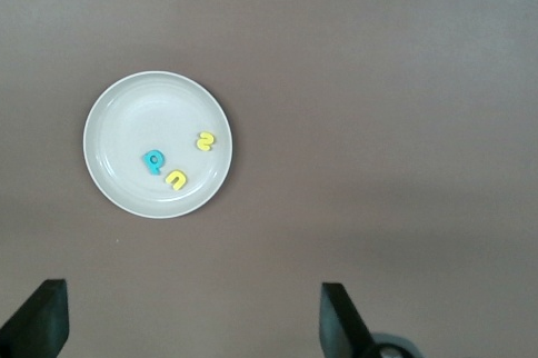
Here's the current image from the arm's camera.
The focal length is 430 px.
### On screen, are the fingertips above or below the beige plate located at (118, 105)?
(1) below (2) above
1

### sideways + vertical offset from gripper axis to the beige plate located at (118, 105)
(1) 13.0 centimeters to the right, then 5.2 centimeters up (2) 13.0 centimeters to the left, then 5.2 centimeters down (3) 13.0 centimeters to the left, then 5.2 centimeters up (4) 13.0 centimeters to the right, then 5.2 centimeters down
3

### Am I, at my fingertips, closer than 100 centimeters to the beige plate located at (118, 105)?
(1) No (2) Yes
2

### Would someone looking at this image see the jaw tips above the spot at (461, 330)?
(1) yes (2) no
1

